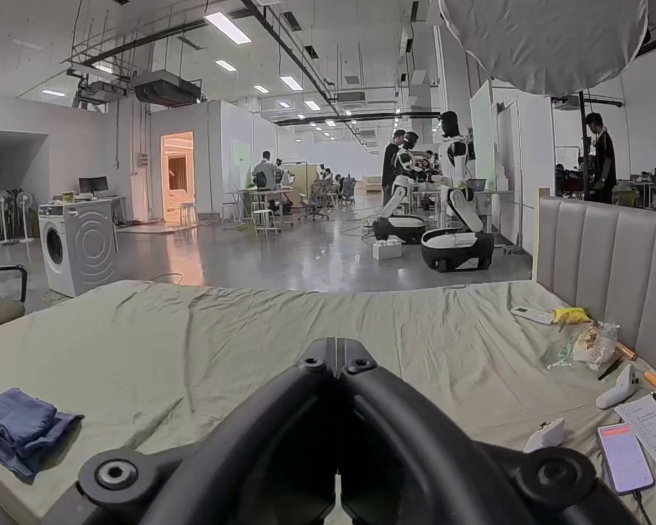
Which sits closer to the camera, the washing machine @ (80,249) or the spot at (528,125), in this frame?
washing machine @ (80,249)
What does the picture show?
A black gripper is held over a bed with a pale sheet, in a large open workspace with robots, people and a washing machine in the background.
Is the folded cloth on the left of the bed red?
No, it's blue.
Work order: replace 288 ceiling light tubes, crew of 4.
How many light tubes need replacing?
288 tubes
